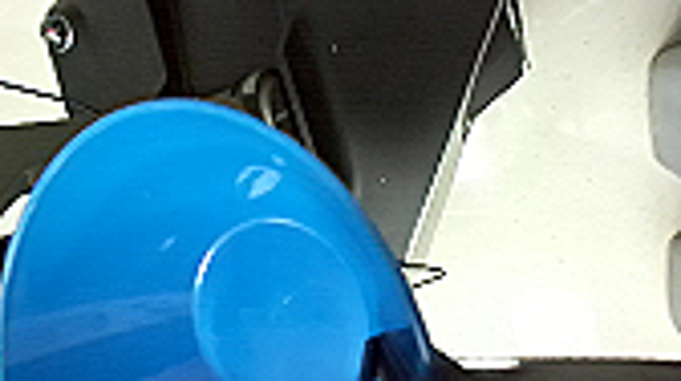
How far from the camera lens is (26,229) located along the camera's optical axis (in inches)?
5.28

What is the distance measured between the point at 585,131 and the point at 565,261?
0.237 m

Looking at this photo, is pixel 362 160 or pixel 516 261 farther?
pixel 516 261

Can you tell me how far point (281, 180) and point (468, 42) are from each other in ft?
0.980

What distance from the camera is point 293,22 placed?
417mm

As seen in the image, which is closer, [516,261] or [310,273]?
[310,273]

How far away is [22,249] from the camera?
0.137 m

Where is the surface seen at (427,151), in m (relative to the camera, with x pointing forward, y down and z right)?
(0.392, -0.041, 0.094)

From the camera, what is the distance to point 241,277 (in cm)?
17.3

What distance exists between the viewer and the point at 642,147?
1.929 feet

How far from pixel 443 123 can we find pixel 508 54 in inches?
4.22

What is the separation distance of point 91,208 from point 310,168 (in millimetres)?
96

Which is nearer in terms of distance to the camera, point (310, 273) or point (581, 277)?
point (310, 273)

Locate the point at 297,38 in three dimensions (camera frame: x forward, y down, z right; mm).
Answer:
(417, -174, -47)

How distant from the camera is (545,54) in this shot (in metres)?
0.594

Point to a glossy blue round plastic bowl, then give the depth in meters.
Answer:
[204,265], 0.177 meters

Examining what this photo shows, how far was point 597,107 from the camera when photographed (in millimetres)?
592

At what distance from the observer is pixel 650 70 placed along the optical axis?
550 mm
